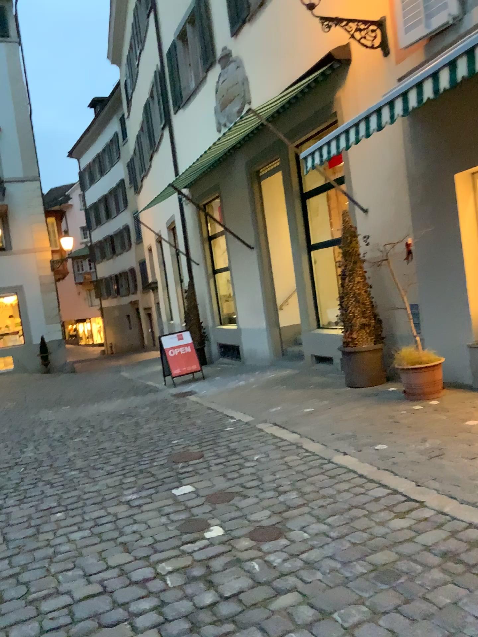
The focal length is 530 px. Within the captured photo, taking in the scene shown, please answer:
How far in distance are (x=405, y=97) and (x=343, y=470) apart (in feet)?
9.01

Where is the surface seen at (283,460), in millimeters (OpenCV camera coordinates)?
(367, 1190, 4227)

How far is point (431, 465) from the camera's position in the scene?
356cm

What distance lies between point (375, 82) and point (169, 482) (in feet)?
11.8

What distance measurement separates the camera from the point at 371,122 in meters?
4.31

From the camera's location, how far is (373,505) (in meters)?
3.14

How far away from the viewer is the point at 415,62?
3.83 m

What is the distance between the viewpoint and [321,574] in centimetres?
244

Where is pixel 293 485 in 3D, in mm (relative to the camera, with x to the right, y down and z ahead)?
(388, 1206, 3668)

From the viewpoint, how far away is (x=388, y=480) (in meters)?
3.47

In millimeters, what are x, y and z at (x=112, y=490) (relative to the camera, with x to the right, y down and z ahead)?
(-940, 1336, 3951)

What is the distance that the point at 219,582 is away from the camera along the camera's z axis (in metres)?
2.49

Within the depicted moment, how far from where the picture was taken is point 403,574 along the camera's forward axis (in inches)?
92.7

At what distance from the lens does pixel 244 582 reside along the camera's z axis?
8.10 feet

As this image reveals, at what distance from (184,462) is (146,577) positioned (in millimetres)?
1850

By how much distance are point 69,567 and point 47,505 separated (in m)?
1.07
